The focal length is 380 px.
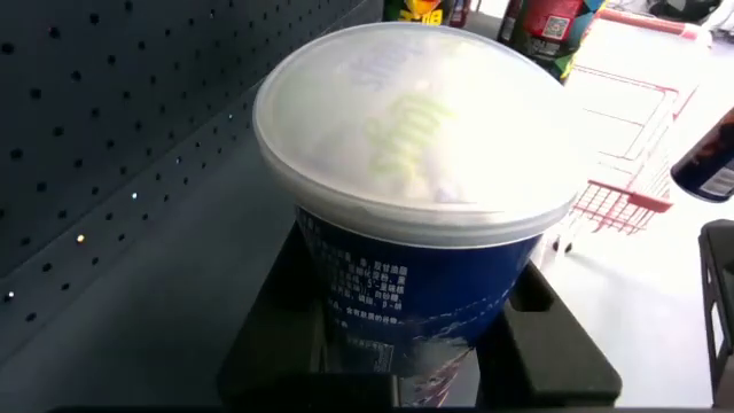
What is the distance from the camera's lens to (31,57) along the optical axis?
0.687 feet

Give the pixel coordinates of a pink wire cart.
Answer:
[631, 149]

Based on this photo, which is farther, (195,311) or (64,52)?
(195,311)

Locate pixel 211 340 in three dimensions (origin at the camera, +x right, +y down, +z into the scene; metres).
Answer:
(-0.109, 0.086, 0.266)

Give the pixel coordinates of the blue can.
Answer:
(419,218)

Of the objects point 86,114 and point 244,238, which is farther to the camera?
point 244,238

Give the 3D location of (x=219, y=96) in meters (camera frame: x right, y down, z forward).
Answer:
(-0.144, -0.117, 0.367)

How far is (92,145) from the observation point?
10.11 inches

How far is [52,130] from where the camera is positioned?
230mm

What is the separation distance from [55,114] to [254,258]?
162 millimetres

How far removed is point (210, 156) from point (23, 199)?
0.168 m

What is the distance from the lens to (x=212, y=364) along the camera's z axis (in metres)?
0.254

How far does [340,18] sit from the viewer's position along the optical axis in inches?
23.56

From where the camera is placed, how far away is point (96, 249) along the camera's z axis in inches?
11.11

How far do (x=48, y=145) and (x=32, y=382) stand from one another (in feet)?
0.484

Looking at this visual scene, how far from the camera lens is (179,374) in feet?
0.813

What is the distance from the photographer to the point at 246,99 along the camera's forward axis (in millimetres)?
409

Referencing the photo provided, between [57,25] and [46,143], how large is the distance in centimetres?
6.9

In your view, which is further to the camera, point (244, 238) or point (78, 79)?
point (244, 238)
